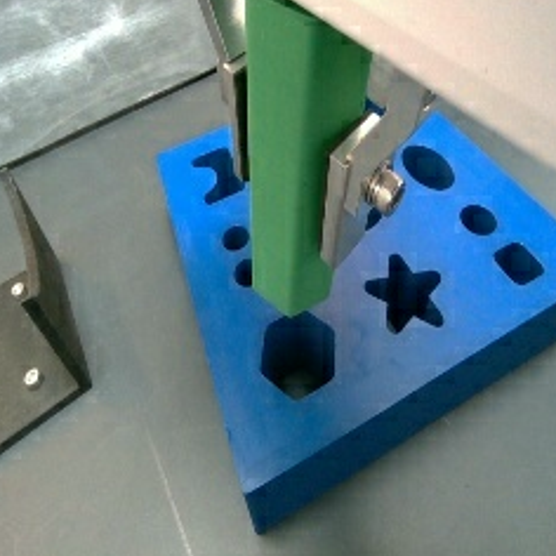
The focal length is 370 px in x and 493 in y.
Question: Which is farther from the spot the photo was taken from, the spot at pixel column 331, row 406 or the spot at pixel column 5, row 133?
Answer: the spot at pixel column 5, row 133

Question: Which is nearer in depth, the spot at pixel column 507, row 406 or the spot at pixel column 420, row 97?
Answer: the spot at pixel column 420, row 97

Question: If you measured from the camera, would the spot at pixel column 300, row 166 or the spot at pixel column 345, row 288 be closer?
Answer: the spot at pixel column 300, row 166

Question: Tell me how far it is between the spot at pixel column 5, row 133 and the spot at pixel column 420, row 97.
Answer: about 46.9 cm

